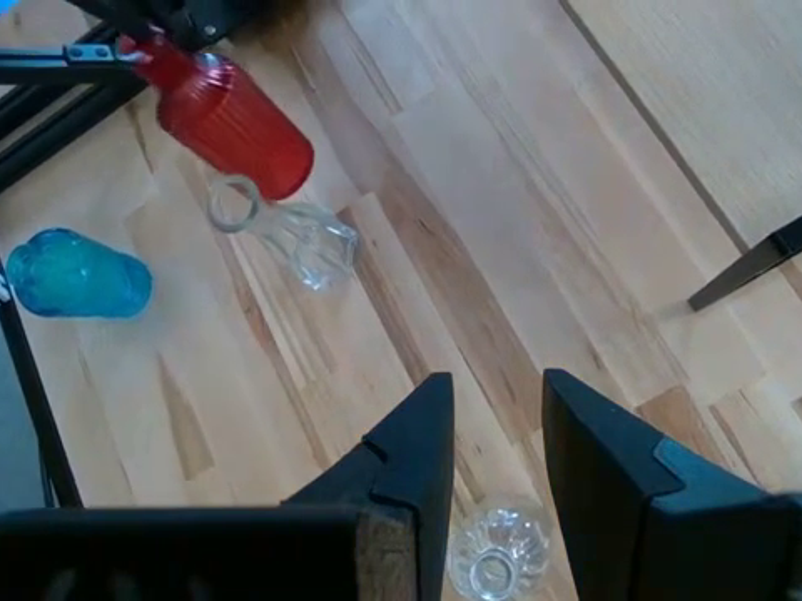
1. To reach the blue vase at 74,277, which way would the red vase at 219,114 need to slide across the image, right or left?
left
2. Would the fingertips go beyond being level with the red vase at 219,114 if the gripper moved 10 centimeters the way it points? Write 1 for yes and 0 for no.
0
3. The blue vase at 74,277 is the goal: which vertical direction on screen gets the red vase at 219,114 there?
down
